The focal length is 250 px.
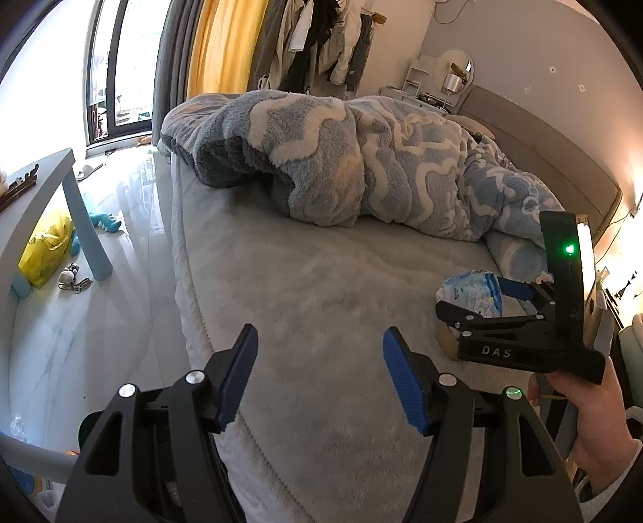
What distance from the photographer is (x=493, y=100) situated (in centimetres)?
128.2

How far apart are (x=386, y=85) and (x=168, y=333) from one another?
264.4cm

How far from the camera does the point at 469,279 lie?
0.221 meters

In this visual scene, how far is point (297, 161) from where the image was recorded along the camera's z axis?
0.714 feet

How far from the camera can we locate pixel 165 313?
617mm

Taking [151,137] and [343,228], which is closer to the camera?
[343,228]

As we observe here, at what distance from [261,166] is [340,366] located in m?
0.197

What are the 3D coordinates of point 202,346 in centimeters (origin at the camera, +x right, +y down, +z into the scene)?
(-9.9, 6.7, 18.5)

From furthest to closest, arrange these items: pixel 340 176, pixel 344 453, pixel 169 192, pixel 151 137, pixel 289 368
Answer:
pixel 151 137
pixel 169 192
pixel 340 176
pixel 289 368
pixel 344 453

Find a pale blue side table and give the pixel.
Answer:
(87, 233)

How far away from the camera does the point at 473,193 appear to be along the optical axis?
405 mm

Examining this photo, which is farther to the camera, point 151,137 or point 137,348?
point 151,137

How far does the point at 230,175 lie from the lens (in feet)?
0.916

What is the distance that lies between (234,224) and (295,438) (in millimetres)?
226

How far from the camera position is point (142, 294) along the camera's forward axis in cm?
63.0

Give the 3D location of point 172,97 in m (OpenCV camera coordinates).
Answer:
(-0.977, -1.124, 1.130)

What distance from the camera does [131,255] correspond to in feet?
2.332

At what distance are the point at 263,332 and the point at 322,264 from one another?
10.0 centimetres

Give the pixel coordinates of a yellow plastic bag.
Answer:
(46, 249)
